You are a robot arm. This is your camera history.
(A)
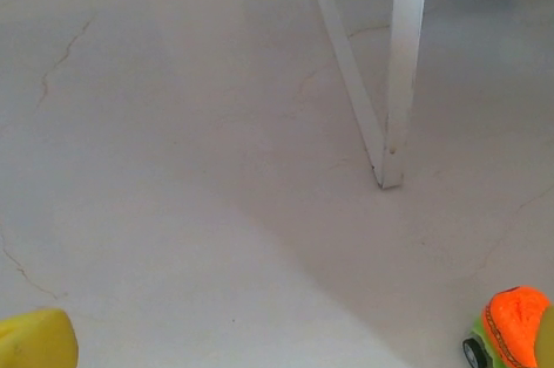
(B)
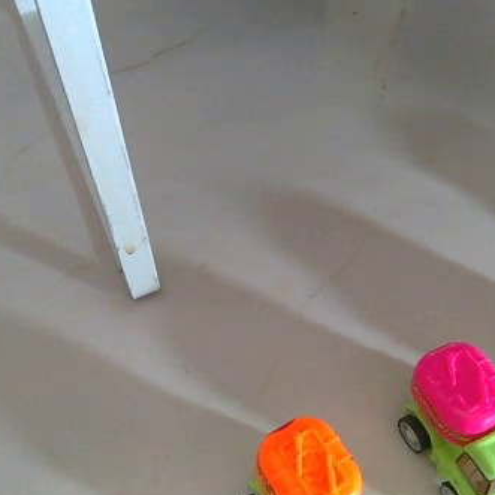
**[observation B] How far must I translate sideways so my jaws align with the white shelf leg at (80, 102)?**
0.045 metres to the left

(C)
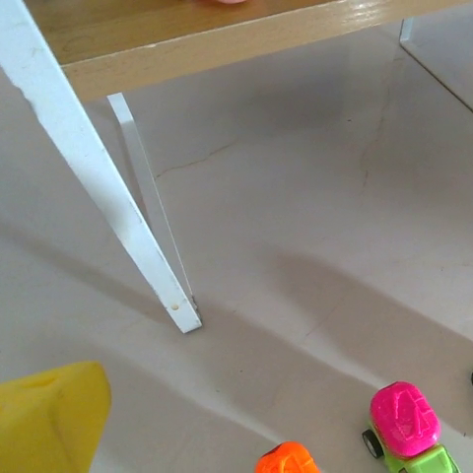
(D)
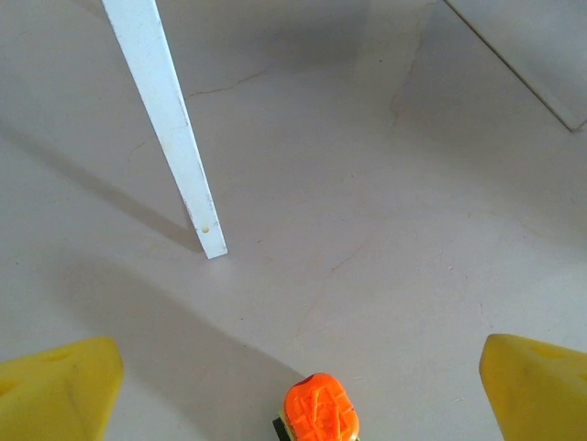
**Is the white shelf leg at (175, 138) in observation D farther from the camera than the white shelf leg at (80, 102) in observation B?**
no

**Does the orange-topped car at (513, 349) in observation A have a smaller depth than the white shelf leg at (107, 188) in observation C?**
no

